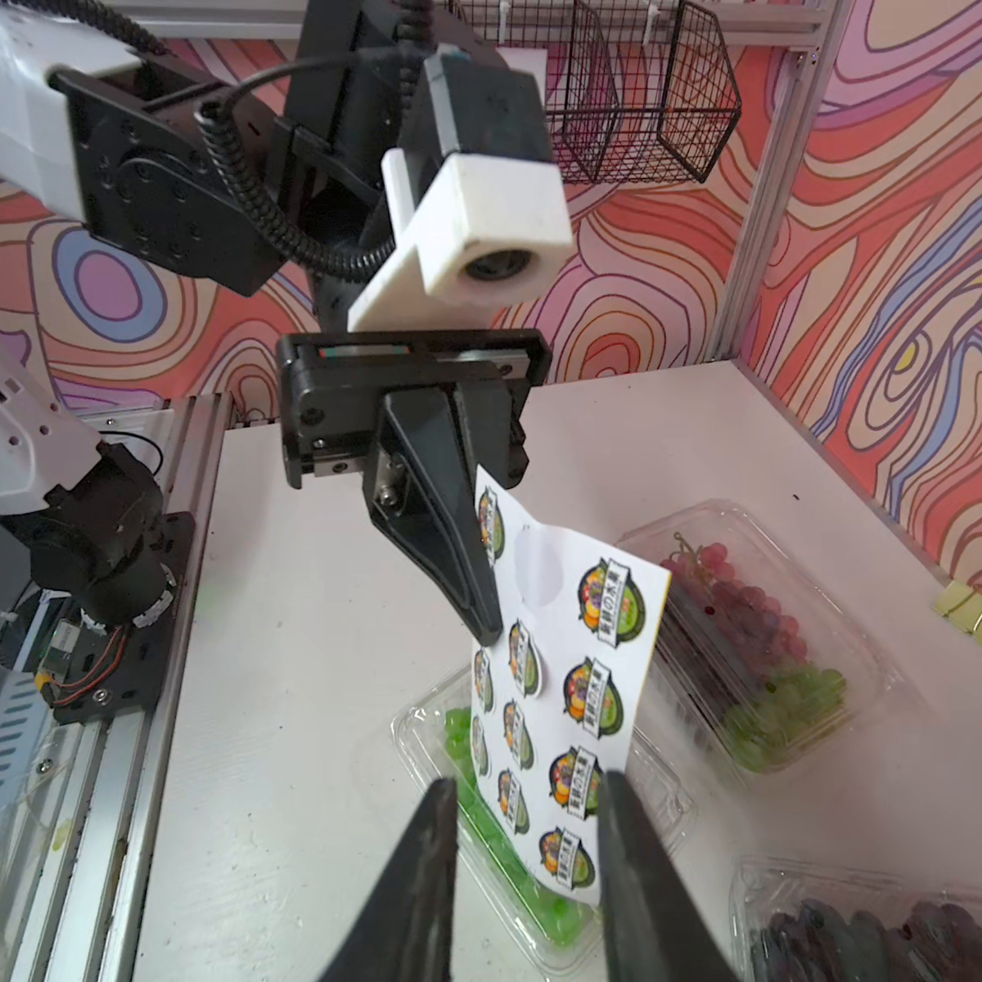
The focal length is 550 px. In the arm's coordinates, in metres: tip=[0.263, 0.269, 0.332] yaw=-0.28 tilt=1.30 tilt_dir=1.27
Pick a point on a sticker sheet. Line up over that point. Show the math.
Sticker sheet: pixel (572, 681)
Where the gripper would land: below the image
Error right in the image: about 0.014 m
Error up in the image: about 0.046 m
Image right, in the arm's axes = (cos(yaw), sin(yaw)) = (cos(-0.28), sin(-0.28)) = (0.961, -0.276)
Image up, in the arm's axes = (-sin(yaw), cos(yaw)) = (0.276, 0.961)
Move = error right * image right + error up * image up = 0.014 * (0.961, -0.276) + 0.046 * (0.276, 0.961) = (0.026, 0.040) m
New position = tip + move = (0.263, 0.269) + (0.026, 0.040) = (0.289, 0.309) m
Distance to move = sqrt(0.026^2 + 0.040^2) = 0.048 m
Lined up already (within 0.02 m)? 0.048 >= 0.02, so no
